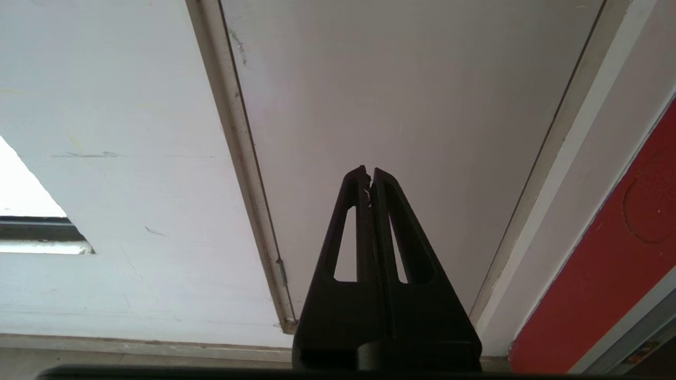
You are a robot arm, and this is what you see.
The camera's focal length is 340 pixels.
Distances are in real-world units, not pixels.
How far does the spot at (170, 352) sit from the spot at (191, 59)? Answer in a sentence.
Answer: The spot at (191, 59) and the spot at (170, 352) sit about 1044 millimetres from each other.
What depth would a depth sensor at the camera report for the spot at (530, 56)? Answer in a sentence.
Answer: The distance between the lens and the spot at (530, 56) is 489 millimetres.
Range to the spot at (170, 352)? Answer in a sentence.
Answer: From where the picture was taken, the spot at (170, 352) is about 1153 millimetres away.
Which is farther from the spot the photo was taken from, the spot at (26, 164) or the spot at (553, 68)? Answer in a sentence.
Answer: Of the pair the spot at (26, 164) and the spot at (553, 68), the one farther out is the spot at (26, 164).
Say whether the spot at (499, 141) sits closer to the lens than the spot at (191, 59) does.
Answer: Nope.
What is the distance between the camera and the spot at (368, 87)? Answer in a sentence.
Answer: From where the picture was taken, the spot at (368, 87) is about 534 millimetres away.
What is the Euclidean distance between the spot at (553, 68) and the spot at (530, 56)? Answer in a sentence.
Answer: A string stretched from the spot at (553, 68) to the spot at (530, 56) would measure 42 millimetres.
